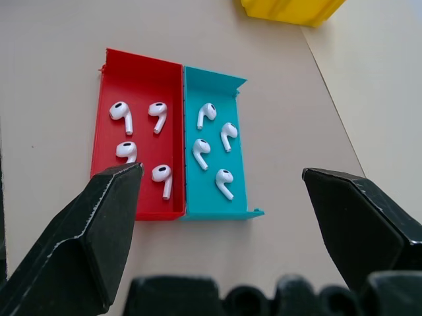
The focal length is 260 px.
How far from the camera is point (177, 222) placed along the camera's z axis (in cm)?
23.1

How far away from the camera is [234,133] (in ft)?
0.92

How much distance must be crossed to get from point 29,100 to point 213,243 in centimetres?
20.5

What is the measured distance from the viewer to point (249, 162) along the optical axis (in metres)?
0.28

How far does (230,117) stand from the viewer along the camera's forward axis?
0.29 meters

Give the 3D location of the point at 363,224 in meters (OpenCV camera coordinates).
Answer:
(0.042, 0.018, 0.069)

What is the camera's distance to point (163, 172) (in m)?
0.23

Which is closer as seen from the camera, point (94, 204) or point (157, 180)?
point (94, 204)

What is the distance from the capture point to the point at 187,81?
28.0 centimetres

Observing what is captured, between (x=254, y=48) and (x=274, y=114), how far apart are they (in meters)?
0.10

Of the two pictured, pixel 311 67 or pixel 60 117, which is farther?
pixel 311 67

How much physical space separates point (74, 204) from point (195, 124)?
21.6 cm

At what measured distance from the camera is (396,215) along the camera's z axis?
0.06m

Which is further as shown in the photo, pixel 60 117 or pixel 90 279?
pixel 60 117

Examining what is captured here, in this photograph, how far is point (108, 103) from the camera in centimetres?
24.7

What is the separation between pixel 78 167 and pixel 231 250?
0.15 m

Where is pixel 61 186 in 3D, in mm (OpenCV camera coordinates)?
(-118, 23, 208)
